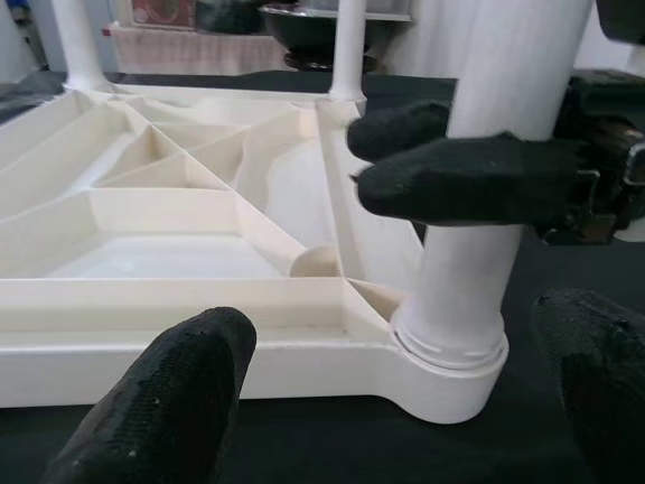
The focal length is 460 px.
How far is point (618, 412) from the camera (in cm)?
7.2
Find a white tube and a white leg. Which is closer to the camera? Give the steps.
White tube: pixel (85, 75), depth ~ 51.9 cm
White leg: pixel (349, 22), depth ~ 57.2 cm
Compare the depths: 51.9 < 57.2
Closer to the camera: white tube
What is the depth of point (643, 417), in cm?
6.7
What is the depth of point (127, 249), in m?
0.28
